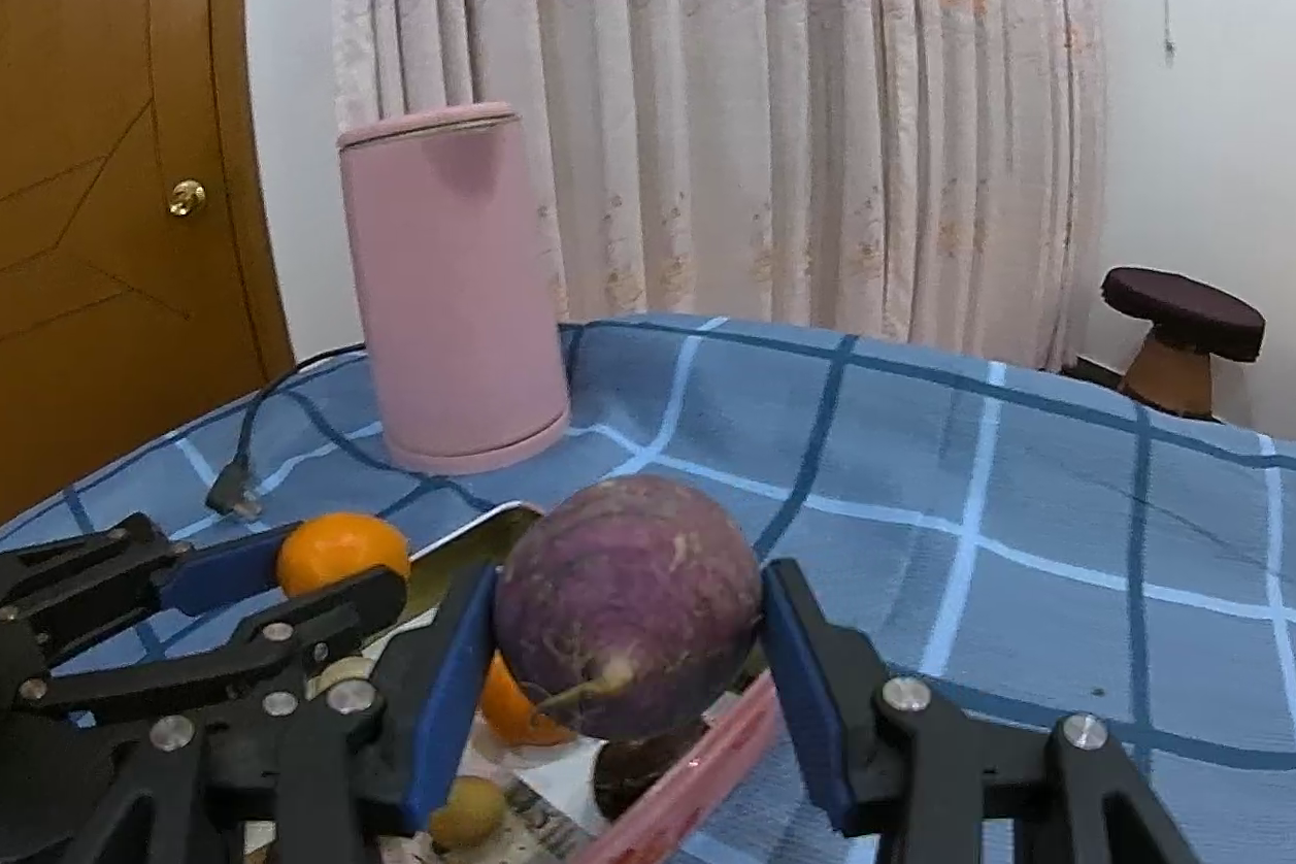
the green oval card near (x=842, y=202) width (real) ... Not in view.
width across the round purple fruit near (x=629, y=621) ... 4.5 cm.
